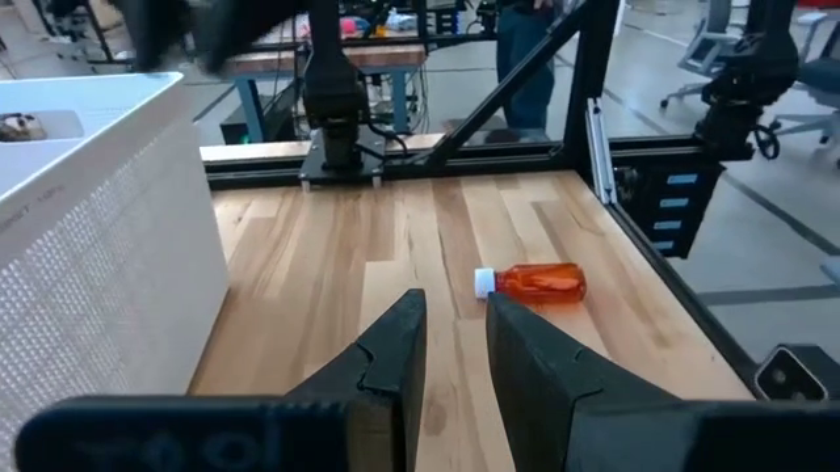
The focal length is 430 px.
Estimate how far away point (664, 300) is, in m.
0.426
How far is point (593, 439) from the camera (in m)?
0.055
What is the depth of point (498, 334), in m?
0.094
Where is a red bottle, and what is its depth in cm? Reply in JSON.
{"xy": [534, 282], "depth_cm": 42.4}
